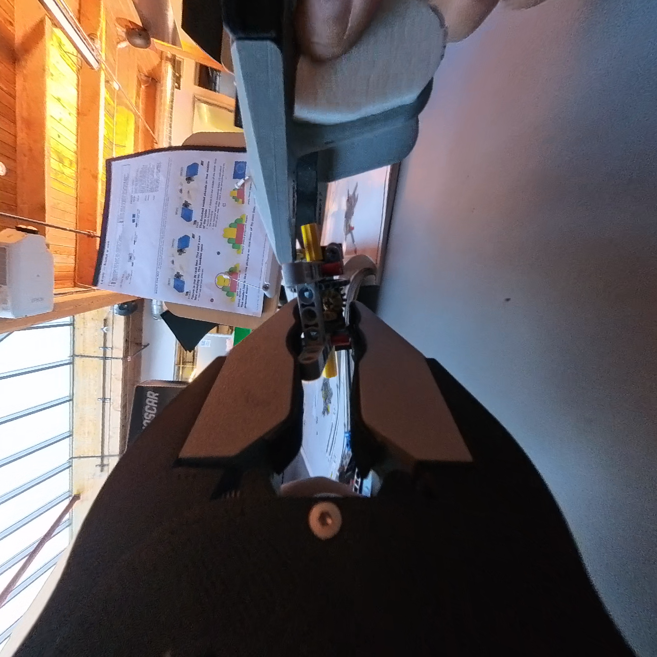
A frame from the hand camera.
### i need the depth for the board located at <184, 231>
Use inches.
Somewhere near 20.3 inches.

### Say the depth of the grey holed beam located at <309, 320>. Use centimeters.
It's 11.1 centimeters away.

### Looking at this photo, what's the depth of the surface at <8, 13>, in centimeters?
Depth: 302.5 centimeters.

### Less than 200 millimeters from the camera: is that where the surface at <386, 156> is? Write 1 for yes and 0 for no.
1

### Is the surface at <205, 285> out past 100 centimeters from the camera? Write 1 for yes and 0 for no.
0

